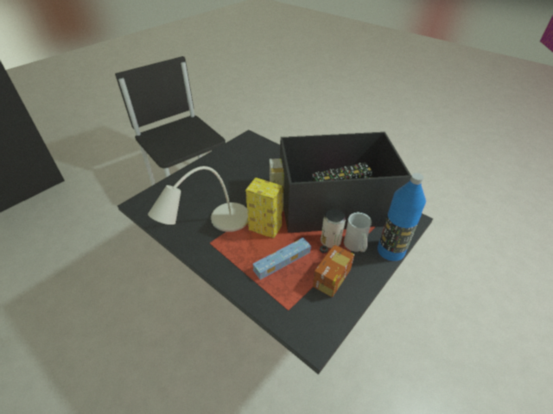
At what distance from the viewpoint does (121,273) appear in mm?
2003

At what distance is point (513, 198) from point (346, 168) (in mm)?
1899

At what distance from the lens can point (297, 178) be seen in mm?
1372

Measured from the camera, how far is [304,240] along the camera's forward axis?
1137 mm

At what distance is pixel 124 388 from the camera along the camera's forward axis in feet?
5.121

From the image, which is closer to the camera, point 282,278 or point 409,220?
point 409,220

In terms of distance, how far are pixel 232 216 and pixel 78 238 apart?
4.753 feet

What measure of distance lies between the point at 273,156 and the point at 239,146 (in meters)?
0.171

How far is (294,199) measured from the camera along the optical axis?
1.098m

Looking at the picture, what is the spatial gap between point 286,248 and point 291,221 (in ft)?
0.336

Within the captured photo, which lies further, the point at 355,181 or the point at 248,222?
the point at 248,222

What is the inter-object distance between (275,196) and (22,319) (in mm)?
1602

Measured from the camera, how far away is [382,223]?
1220 millimetres

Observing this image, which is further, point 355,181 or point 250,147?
point 250,147

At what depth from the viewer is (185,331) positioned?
1.754 meters

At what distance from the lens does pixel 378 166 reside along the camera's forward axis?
1342 millimetres

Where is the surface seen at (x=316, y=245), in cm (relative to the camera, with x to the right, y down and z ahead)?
(13.3, 12.7, 116.8)

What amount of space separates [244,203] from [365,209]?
0.439 meters

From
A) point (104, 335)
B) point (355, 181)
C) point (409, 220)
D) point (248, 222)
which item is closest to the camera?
point (409, 220)

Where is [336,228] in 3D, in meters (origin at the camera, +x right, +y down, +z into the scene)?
(0.185, 0.065, 1.087)

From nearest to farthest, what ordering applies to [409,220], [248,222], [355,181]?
[409,220], [355,181], [248,222]

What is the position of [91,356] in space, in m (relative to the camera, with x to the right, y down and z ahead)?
(-0.875, 0.708, 1.662)

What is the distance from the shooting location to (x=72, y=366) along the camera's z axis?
162.8 cm
